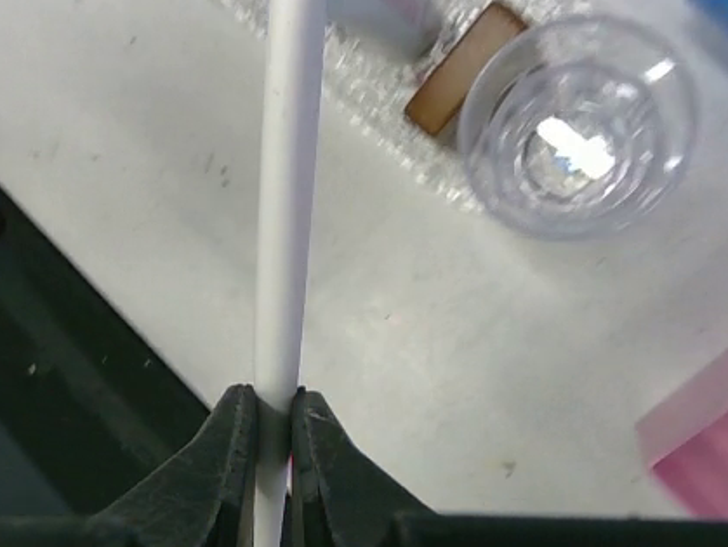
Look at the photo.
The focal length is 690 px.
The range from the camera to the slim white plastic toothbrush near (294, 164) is 119 millimetres.
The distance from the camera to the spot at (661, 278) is 346 millimetres.
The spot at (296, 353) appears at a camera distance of 132 millimetres.
